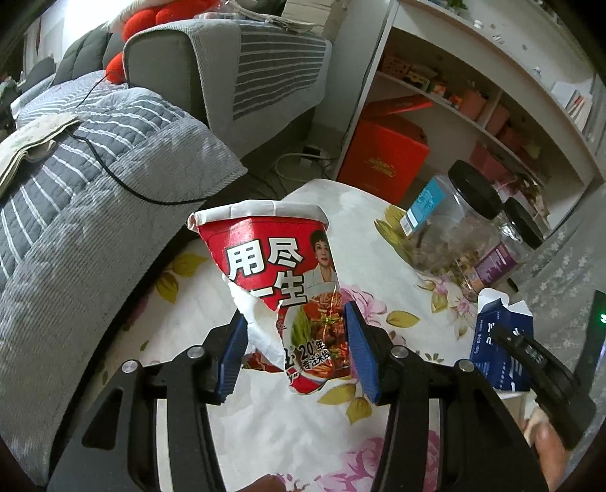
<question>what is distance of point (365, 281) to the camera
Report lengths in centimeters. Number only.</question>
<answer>29.0</answer>
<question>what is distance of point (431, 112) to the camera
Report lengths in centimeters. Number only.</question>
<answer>79.6</answer>
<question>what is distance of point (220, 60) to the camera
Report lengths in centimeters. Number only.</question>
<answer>25.6</answer>
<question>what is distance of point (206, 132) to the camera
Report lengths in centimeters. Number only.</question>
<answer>26.3</answer>
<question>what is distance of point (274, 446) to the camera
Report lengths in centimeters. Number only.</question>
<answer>16.0</answer>
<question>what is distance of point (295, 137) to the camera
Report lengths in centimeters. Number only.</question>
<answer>84.3</answer>
